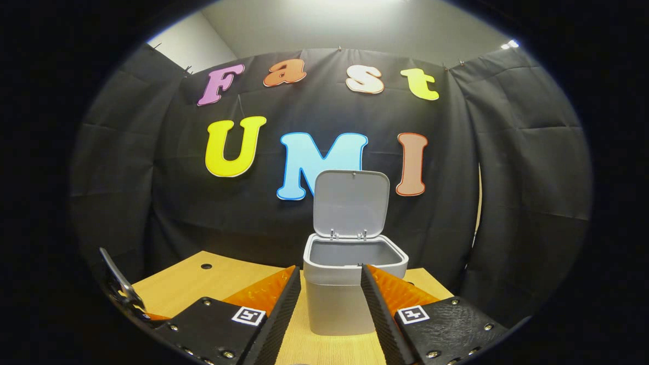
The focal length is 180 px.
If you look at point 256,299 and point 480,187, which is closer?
point 256,299

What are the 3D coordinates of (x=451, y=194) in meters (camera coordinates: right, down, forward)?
(0.582, 0.050, 0.644)

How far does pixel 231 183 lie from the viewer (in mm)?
682

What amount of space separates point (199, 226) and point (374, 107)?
103.6 centimetres

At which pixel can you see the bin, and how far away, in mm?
[353, 289], 245 mm

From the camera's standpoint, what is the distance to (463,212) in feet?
2.029

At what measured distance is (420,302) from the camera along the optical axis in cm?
6.8

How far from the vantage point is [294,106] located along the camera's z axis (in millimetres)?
687

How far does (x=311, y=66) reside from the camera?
2.301ft

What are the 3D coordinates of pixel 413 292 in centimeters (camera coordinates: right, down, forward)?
(5.8, 8.0, 8.0)

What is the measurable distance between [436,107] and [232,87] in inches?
41.11

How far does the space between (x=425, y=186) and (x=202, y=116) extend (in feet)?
3.806

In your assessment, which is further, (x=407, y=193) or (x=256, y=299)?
(x=407, y=193)

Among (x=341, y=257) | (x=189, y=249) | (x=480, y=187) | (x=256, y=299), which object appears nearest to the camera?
(x=256, y=299)

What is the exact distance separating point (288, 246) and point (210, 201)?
43.0 cm

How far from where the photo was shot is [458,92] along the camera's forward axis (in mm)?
631

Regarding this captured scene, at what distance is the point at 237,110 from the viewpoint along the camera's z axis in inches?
27.20

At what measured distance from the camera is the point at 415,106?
2.192 ft
